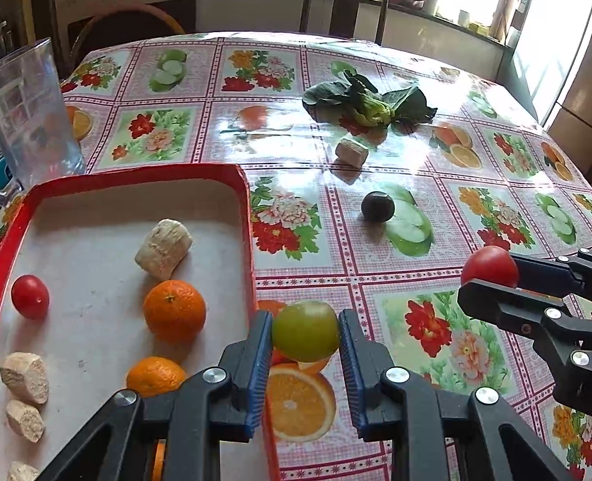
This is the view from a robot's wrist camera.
(1) How far back from the lens is the tabletop at pixel (x=465, y=194)? Roughly is fine.
Solution: 285 millimetres from the camera.
(2) Which is at a greater distance from the camera, the point at (x=392, y=330) or the smooth round green fruit at pixel (x=305, y=331)?
Solution: Looks like the point at (x=392, y=330).
(3) What distance separates the point at (x=211, y=236) from the camera? Roughly is fine.
Solution: The depth is 213 millimetres.
